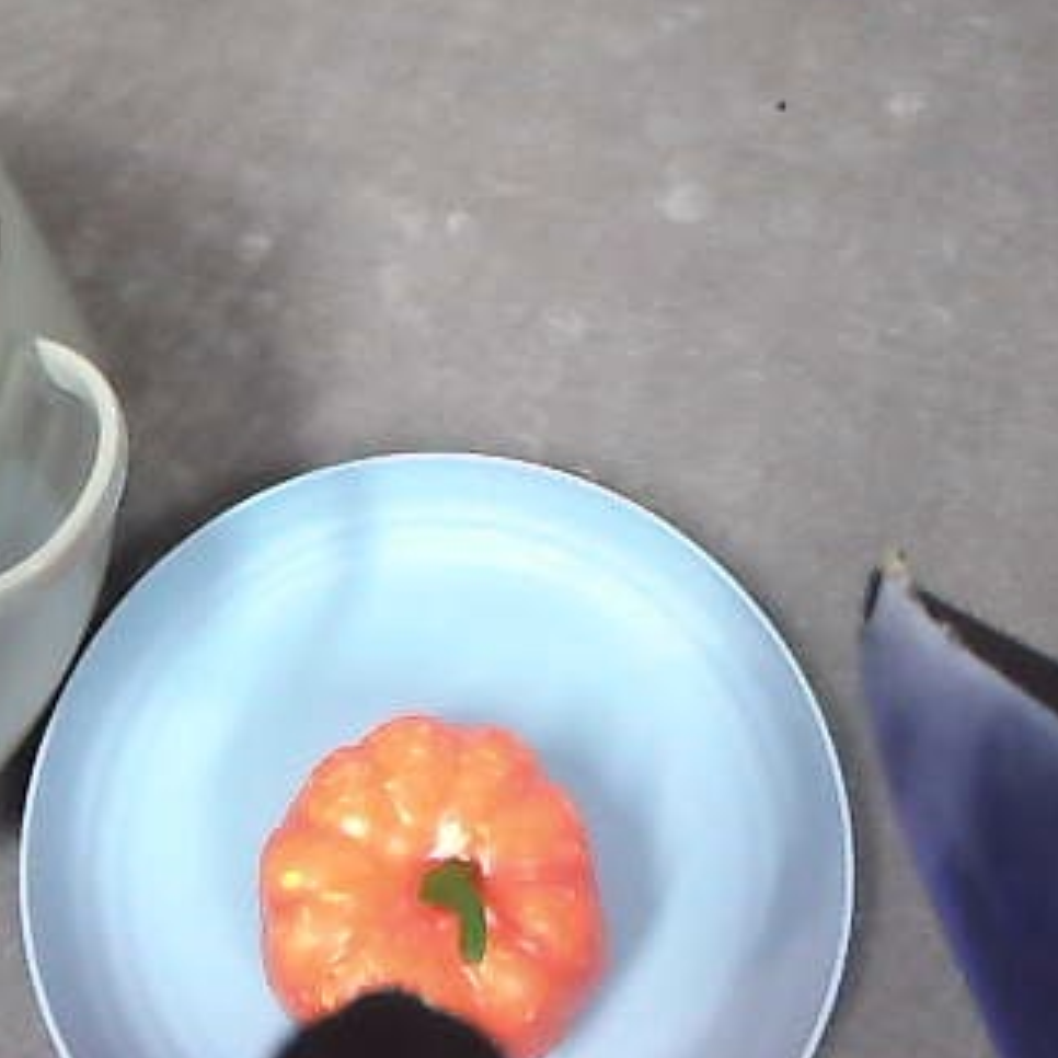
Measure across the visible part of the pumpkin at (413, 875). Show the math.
True size ≈ 7.4 cm
Opposite edges: (267, 846), (602, 913)
Size in the image = √((602 − 267)² + (913 − 846)²) = 342 px
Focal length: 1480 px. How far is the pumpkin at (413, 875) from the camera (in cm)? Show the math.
Depth = focal length × true size / size in the image = 1480 × 7.4 / 342 = 32.0 cm
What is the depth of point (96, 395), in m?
0.324
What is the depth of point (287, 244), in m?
0.501
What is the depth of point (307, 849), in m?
0.326
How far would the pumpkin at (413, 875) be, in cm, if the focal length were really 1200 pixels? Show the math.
Depth = focal length × true size / size in the image = 1200 × 7.4 / 342 = 26.0 cm
